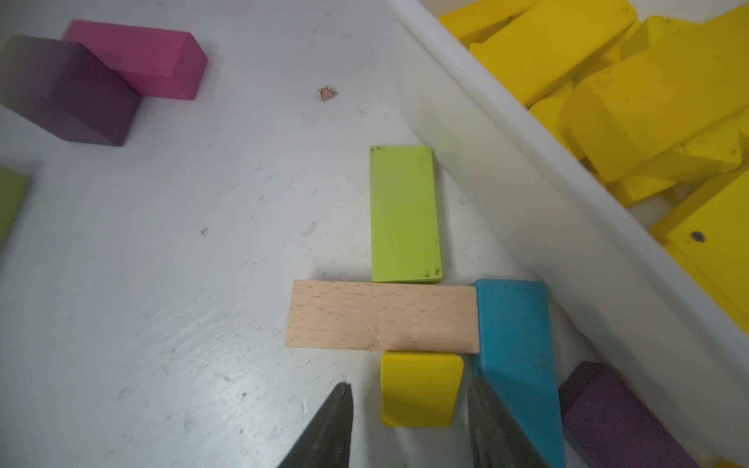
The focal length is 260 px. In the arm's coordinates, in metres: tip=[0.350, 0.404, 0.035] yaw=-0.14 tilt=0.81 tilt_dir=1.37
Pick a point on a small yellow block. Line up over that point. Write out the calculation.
Small yellow block: at (421, 391)
Where the gripper would land: (404, 394)
Error right in the image ≈ 0.006 m
Error up in the image ≈ 0.002 m
Image right, in the arm's axes = (cos(yaw), sin(yaw)) = (cos(-0.14), sin(-0.14)) = (0.990, -0.140)
Image up, in the arm's axes = (-sin(yaw), cos(yaw)) = (0.140, 0.990)
Move = error right · image right + error up · image up = 0.006 · (0.990, -0.140) + 0.002 · (0.140, 0.990) = (0.006, 0.001) m
New position = tip + move = (0.350, 0.404) + (0.006, 0.001) = (0.356, 0.405) m
Length of the move = √(0.006² + 0.001²) = 0.006 m
Already lined up (within 0.02 m)? 0.006 < 0.02, so yes
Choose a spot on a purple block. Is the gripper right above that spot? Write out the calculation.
Purple block: at (615, 417)
Where the gripper would land: (404, 394)
Error right in the image ≈ 0.073 m
Error up in the image ≈ -0.006 m
Image right, in the arm's axes = (cos(yaw), sin(yaw)) = (cos(-0.14), sin(-0.14)) = (0.990, -0.140)
Image up, in the arm's axes = (-sin(yaw), cos(yaw)) = (0.140, 0.990)
Move = error right · image right + error up · image up = 0.073 · (0.990, -0.140) + (-0.006) · (0.140, 0.990) = (0.071, -0.016) m
New position = tip + move = (0.350, 0.404) + (0.071, -0.016) = (0.421, 0.388) m
Length of the move = √(0.071² + (-0.016)²) = 0.073 m
Lined up (within 0.02 m)? 0.073 ≥ 0.02, so no
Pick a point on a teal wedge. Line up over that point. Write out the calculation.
Teal wedge: at (515, 336)
Where the gripper would land: (404, 394)
Error right in the image ≈ 0.040 m
Error up in the image ≈ 0.019 m
Image right, in the arm's axes = (cos(yaw), sin(yaw)) = (cos(-0.14), sin(-0.14)) = (0.990, -0.140)
Image up, in the arm's axes = (-sin(yaw), cos(yaw)) = (0.140, 0.990)
Move = error right · image right + error up · image up = 0.040 · (0.990, -0.140) + 0.019 · (0.140, 0.990) = (0.042, 0.013) m
New position = tip + move = (0.350, 0.404) + (0.042, 0.013) = (0.392, 0.417) m
Length of the move = √(0.042² + 0.013²) = 0.044 m
Already lined up (within 0.02 m)? 0.044 ≥ 0.02, so no
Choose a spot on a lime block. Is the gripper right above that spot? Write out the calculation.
Lime block: at (405, 215)
Where the gripper would land: (404, 394)
Error right in the image ≈ 0.001 m
Error up in the image ≈ 0.065 m
Image right, in the arm's axes = (cos(yaw), sin(yaw)) = (cos(-0.14), sin(-0.14)) = (0.990, -0.140)
Image up, in the arm's axes = (-sin(yaw), cos(yaw)) = (0.140, 0.990)
Move = error right · image right + error up · image up = 0.001 · (0.990, -0.140) + 0.065 · (0.140, 0.990) = (0.010, 0.064) m
New position = tip + move = (0.350, 0.404) + (0.010, 0.064) = (0.360, 0.468) m
Length of the move = √(0.010² + 0.064²) = 0.065 m
Lined up (within 0.02 m)? 0.065 ≥ 0.02, so no
